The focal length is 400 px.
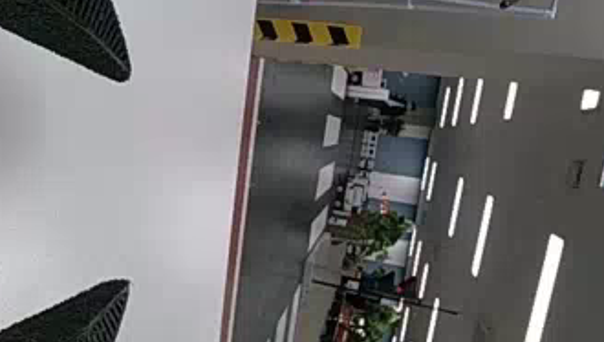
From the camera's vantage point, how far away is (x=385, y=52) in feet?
6.955

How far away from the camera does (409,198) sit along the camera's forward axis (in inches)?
527.30

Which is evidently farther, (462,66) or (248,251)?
(248,251)

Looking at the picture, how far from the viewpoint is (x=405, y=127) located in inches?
518.17

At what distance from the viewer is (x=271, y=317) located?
15.741 ft

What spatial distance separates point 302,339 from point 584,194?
5485 millimetres

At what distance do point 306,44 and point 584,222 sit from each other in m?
2.767

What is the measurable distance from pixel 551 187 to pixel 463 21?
9.597ft

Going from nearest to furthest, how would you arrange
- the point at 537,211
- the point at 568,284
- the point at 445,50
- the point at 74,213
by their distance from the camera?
the point at 74,213, the point at 445,50, the point at 568,284, the point at 537,211

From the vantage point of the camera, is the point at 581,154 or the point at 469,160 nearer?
the point at 581,154

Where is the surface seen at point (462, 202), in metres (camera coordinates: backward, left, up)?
(-7.956, -3.167, -0.622)

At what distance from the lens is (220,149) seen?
0.493 metres

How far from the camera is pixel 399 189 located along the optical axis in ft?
44.003

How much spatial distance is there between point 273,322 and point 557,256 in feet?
10.546

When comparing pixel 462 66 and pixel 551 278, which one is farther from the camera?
pixel 551 278

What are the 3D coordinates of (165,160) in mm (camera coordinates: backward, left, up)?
(-378, 132, 10)

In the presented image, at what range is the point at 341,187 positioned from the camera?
32.329 feet

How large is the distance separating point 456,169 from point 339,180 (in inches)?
105.50

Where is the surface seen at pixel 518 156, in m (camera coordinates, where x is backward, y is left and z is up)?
(-5.201, -2.794, 0.187)

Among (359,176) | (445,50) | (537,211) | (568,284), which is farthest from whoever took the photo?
(359,176)

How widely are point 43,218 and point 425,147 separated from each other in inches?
533.95

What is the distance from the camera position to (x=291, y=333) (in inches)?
249.94

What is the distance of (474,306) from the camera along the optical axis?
5.830 metres
